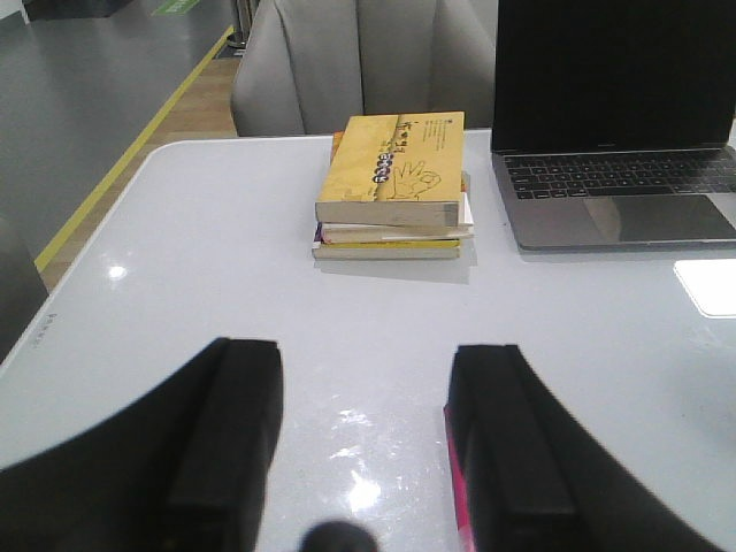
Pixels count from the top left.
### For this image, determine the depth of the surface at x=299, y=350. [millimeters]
491 millimeters.

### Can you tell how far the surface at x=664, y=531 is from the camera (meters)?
0.064 meters.

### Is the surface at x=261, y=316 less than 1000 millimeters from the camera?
Yes.

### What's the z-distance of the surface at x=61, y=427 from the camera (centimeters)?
43.9 centimeters.

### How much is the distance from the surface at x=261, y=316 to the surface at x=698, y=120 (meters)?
0.593 meters.

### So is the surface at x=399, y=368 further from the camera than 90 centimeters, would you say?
No.

